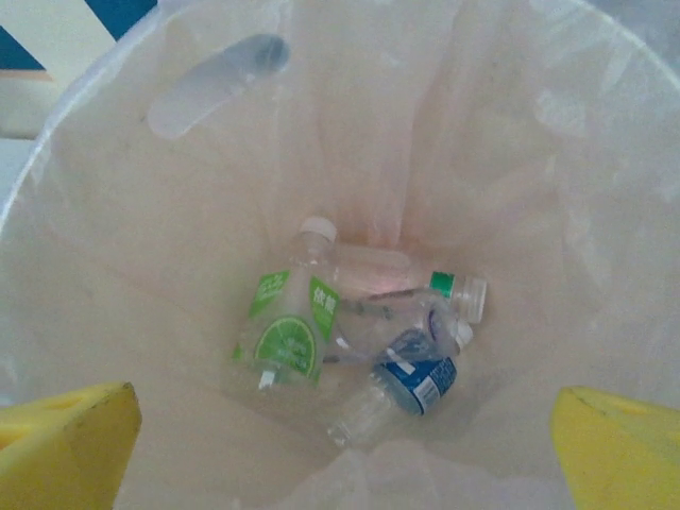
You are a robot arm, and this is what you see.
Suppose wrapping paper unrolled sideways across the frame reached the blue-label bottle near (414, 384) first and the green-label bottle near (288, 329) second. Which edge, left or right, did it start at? right
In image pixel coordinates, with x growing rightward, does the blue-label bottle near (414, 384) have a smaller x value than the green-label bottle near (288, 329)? no
